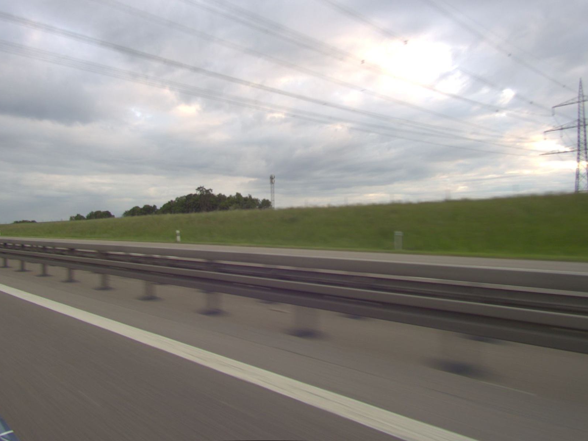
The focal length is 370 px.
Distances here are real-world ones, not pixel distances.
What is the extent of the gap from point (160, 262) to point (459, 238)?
18148mm

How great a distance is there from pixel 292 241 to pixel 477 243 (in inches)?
481

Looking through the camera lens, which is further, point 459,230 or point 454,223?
point 454,223

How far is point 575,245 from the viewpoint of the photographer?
19008 mm

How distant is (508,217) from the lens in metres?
23.2

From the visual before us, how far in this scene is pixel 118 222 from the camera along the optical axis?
53.0 m

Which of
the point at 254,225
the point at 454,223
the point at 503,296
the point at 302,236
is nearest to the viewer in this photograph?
the point at 503,296

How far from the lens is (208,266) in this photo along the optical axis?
903cm

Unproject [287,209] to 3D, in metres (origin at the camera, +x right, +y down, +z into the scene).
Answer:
(-0.76, -1.22, 41.46)

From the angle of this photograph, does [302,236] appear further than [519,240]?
Yes

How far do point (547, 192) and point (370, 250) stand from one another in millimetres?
15046

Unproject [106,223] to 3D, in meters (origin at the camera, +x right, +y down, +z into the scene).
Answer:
(-30.05, 0.43, 56.68)

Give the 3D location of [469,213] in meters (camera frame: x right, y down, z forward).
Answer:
(12.05, -0.49, 26.30)

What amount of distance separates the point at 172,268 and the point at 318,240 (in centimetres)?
1786

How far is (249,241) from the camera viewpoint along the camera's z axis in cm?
3037

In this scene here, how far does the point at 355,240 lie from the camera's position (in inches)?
984

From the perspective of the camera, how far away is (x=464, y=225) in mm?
24003

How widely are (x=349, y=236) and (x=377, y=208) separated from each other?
6.89 m

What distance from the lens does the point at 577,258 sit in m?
15.7

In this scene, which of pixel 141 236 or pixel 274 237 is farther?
pixel 141 236

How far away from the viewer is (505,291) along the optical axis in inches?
222

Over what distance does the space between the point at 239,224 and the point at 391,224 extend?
16.0 m

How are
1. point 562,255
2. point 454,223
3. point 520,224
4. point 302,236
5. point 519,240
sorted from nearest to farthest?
point 562,255, point 519,240, point 520,224, point 454,223, point 302,236
